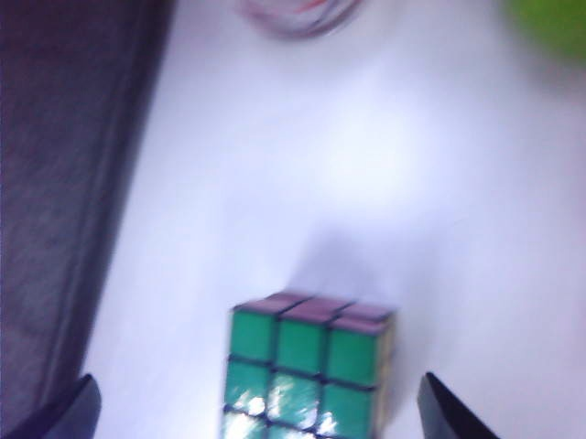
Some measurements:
Question: In three-dimensional space, how far apart are the cube at x=310, y=370 and point x=374, y=52?
(A) 6.1 in
(B) 10.7 in
Answer: A

Question: which one is more distant point x=449, y=141 or the cube at x=310, y=370
(A) the cube at x=310, y=370
(B) point x=449, y=141
Answer: B

Question: distance camera point x=222, y=32
(A) 15.7 in
(B) 5.5 in
(C) 9.3 in
Answer: C

Question: How far away does point x=430, y=389 sit from the point where this was shot?
(A) 20.9 in
(B) 6.6 in
(C) 11.8 in
(D) 3.7 in
Answer: D

Question: Distance of point x=301, y=377 from the lens?
(A) 3.2 in
(B) 6.1 in
Answer: B

